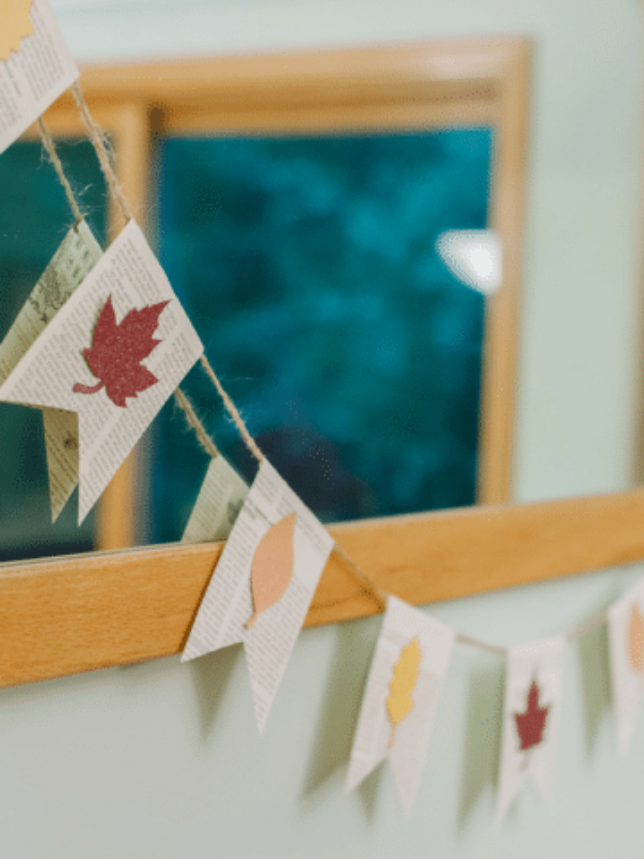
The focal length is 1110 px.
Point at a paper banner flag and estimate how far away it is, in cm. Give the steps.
Position in the image: (240, 591)
Endpoints: (262, 731), (279, 476)
Span in pixels = sqrt((279 - 262)^2 + (731 - 476)^2) = 256 px
Actual span: about 15.6 cm
Distance from the camera = focal length * actual span / span in pixels = 1110 * 15.6 / 256 = 67.6 cm
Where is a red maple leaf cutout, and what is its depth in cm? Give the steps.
Position in the image: (122, 353)
Endpoints: (108, 396), (142, 308)
Span in pixels = sqrt((142 - 108)^2 + (396 - 308)^2) = 94 px
Actual span: about 5.1 cm
Distance from the camera = focal length * actual span / span in pixels = 1110 * 5.1 / 94 = 60.2 cm
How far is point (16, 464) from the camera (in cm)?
63.7
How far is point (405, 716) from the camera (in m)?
0.767
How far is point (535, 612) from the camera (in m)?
0.909
